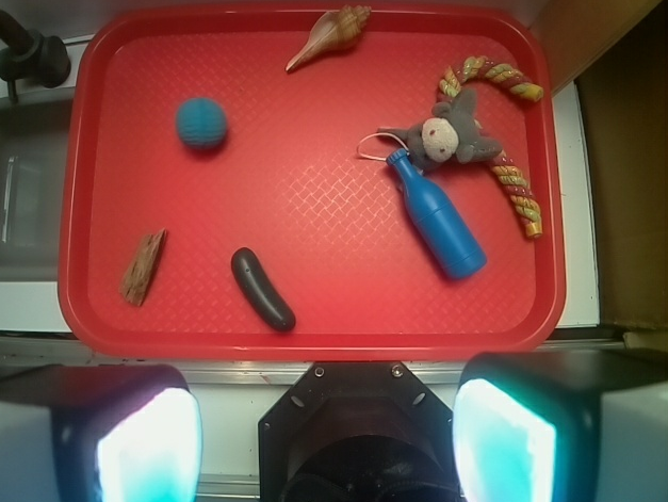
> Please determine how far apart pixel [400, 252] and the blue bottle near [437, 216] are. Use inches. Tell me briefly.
Roughly 1.6 in.
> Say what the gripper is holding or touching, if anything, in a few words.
Nothing, it is empty.
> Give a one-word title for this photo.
Assortment
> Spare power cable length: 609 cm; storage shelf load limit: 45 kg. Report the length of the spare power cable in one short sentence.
The spare power cable is 609 cm long.
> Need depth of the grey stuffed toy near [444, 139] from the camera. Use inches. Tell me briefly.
10.3 in or so.
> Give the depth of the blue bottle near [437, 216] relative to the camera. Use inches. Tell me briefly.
10.3 in or so.
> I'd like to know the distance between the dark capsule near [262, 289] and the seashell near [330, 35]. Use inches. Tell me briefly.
~8.4 in
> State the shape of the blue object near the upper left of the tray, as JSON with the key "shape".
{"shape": "sphere"}
